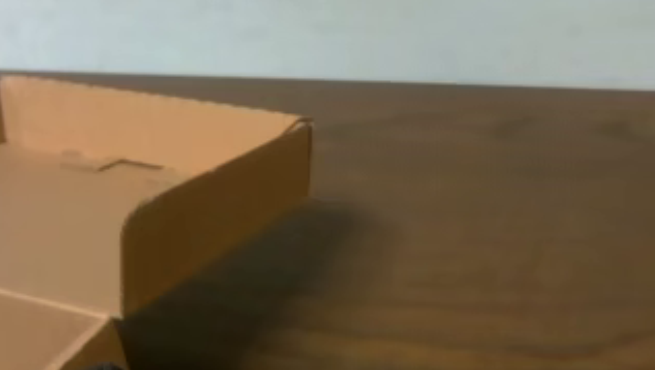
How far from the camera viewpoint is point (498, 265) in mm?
382

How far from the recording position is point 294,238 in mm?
425

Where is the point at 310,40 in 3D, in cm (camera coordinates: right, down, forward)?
(-1.3, -13.2, 62.3)

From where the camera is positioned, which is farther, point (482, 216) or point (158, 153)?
point (482, 216)

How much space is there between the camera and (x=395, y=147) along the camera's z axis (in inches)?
20.25

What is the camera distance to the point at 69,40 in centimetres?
68.8

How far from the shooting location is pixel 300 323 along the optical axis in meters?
0.36

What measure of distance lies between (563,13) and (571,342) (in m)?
0.33

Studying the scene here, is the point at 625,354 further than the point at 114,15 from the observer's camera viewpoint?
No

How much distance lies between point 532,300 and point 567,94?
0.28m

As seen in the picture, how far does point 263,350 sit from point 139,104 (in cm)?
13.7

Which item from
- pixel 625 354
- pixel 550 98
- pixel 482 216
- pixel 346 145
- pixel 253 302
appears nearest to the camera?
pixel 625 354

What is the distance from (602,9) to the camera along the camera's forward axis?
0.54 meters

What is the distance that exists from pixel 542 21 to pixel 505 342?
1.092 feet

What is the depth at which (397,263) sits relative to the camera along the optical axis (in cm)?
39.4

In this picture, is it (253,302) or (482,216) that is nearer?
(253,302)

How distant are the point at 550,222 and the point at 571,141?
116 mm

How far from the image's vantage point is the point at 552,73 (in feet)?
1.90

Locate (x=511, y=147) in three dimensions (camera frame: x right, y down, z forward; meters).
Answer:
(0.141, -0.028, 0.499)

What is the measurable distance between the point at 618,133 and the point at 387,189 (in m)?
0.20

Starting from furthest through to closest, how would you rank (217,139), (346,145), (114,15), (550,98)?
1. (114,15)
2. (550,98)
3. (346,145)
4. (217,139)

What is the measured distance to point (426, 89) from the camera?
602mm

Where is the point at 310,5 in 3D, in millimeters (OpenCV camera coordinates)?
(-13, -160, 606)
